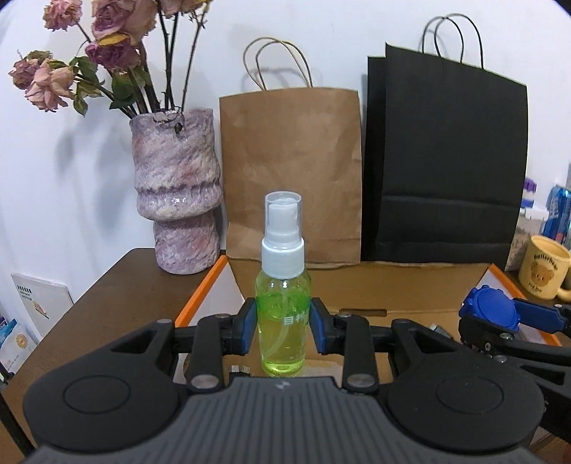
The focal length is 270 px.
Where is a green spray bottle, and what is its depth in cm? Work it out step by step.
Position in the image: (282, 282)
Endpoints: (255, 284), (310, 283)
Apparent size = √((310 − 255)² + (284 − 283)²) = 55 px
Physical size ≈ 2.7 cm
Depth = focal length × physical size ÷ apparent size = 270 × 2.7 ÷ 55 = 13.3 cm
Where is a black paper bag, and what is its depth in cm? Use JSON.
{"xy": [446, 139], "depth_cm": 28.3}
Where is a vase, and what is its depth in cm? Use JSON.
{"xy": [177, 168], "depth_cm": 31.5}
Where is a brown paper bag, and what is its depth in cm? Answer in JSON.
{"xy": [286, 139], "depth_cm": 35.1}
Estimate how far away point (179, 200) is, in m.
0.33
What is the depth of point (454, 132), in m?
0.28
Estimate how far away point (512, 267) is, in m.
0.35
